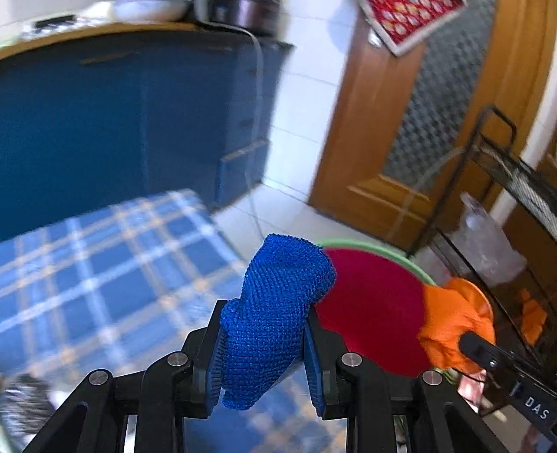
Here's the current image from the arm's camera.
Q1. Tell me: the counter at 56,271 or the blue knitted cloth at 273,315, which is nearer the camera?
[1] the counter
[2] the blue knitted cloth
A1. 2

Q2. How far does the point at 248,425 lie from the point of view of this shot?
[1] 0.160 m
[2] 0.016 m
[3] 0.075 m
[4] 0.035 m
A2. 1

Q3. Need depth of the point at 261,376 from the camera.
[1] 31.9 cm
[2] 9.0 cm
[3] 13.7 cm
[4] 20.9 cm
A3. 2

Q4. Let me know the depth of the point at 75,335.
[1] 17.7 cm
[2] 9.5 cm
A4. 1

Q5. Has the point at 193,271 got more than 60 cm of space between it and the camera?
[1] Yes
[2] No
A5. 2

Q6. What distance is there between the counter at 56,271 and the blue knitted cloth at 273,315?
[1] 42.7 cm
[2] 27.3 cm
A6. 2

